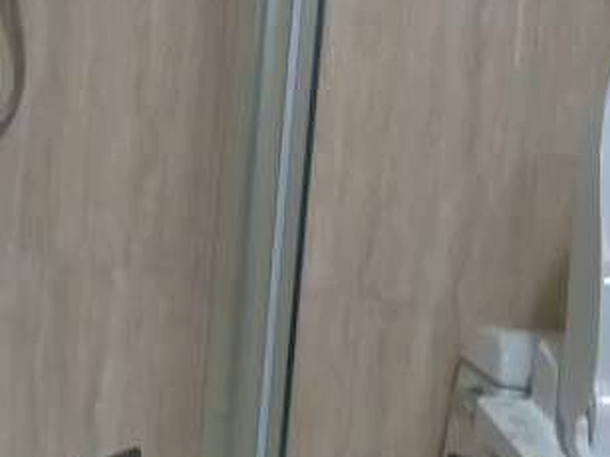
How far off is the spot at [424, 201] from whoever took this picture? (Unit: centimetres) No need to be exact.
Answer:
115 cm
What's the depth of the spot at [140, 36] in this frame? (Unit: centimetres) No need to be exact.
Answer:
103 cm
How far is the spot at [28, 352] located from the spot at [497, 52]? (Unit: centimetres) No need to be exact.
Answer:
89 cm
Could you estimate how far the spot at [28, 352] is from the camera? (Unit: centimetres) No need to be exact.
Answer:
99 cm
Is the spot at [92, 229] located more distant from the camera compared to the spot at [527, 169]?
Answer:
no
Do you think the spot at [497, 52] or the spot at [585, 404] is closer to the camera?
Answer:
the spot at [585, 404]
How far apart are the spot at [92, 229] and the spot at [424, 201] in real space, point to point? (Unit: centimetres) No need to be exact.
Answer:
56 cm
